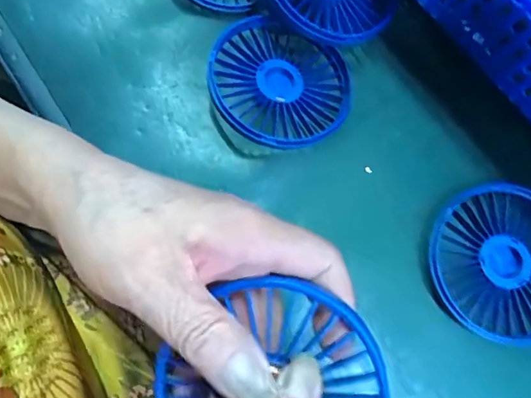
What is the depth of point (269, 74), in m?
0.295
